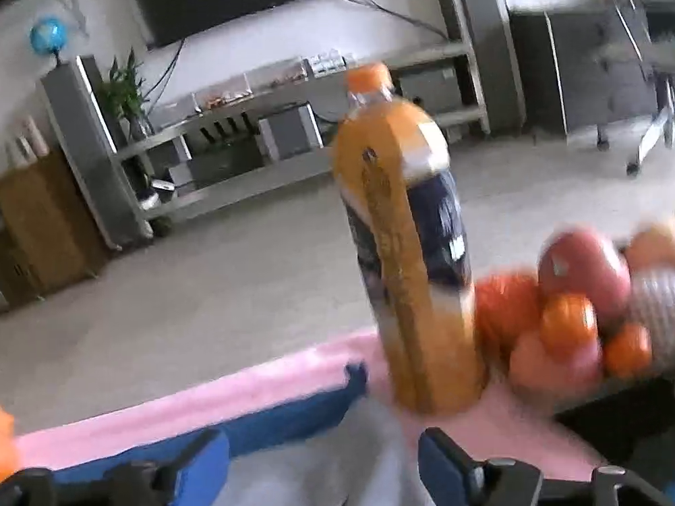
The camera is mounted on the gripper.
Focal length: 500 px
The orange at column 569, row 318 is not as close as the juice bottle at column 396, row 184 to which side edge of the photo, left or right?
Left.
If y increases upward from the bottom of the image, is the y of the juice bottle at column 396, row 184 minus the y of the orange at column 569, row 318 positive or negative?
Positive.
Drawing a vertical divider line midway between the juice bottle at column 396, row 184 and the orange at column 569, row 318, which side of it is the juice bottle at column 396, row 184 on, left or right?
Left.
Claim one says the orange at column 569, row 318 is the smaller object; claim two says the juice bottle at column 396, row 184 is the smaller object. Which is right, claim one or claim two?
Claim one.
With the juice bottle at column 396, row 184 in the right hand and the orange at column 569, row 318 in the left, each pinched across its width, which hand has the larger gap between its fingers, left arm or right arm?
Right arm.
